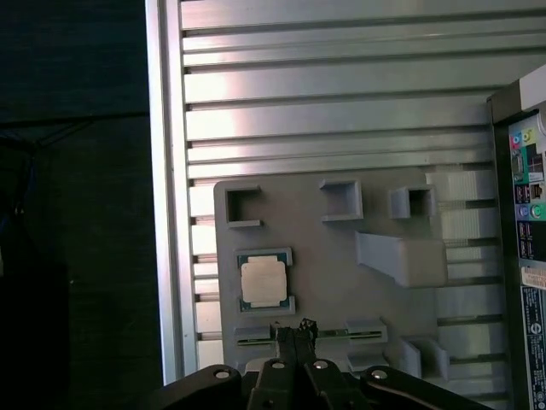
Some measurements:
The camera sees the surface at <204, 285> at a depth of 0.351m.
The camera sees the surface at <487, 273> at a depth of 0.348m.
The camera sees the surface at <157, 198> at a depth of 0.353m.
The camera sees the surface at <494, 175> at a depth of 0.337m.
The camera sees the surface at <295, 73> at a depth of 0.355m.
